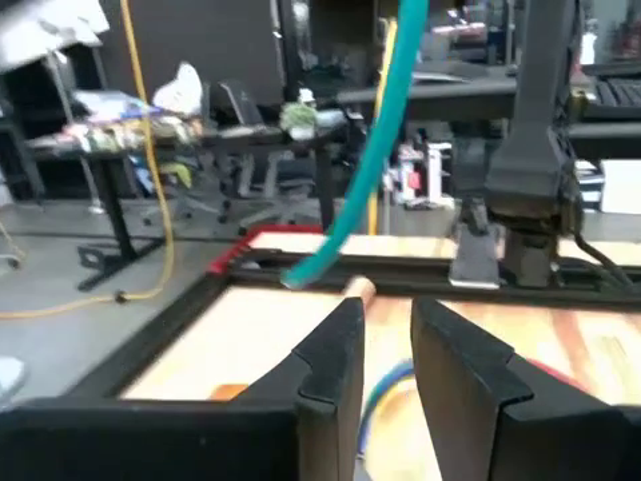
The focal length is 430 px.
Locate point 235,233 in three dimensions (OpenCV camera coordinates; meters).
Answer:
(-0.605, -0.053, 3.138)

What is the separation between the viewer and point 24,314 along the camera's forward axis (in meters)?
2.322

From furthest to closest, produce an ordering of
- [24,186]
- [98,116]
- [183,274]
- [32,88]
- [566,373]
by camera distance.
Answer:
[24,186], [32,88], [183,274], [98,116], [566,373]

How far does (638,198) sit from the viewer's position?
2620 mm

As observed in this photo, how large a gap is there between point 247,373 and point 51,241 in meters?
3.613

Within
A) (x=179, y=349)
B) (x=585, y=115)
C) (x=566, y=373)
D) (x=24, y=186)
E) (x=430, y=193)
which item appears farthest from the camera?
(x=24, y=186)

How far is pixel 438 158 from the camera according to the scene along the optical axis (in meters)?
3.130

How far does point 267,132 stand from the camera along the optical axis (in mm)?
1844

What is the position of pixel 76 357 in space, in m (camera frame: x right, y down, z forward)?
(-1.049, 0.504, 1.888)

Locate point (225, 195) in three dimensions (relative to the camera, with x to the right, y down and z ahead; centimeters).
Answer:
(-77.4, -36.4, 356.3)

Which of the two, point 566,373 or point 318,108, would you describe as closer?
point 566,373

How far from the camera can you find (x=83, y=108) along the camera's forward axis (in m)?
2.371

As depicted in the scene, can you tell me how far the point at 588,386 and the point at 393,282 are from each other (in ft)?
0.728

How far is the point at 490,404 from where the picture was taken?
57 millimetres

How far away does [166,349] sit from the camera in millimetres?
453

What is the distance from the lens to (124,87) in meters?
3.648

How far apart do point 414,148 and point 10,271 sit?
2909mm

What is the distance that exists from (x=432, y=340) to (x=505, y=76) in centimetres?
86.4

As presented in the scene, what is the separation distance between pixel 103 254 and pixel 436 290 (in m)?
2.764

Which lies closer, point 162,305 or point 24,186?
point 162,305

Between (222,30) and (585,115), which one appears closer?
(585,115)

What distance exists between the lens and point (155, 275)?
2.587 m

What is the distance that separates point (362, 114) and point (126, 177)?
322.4 centimetres
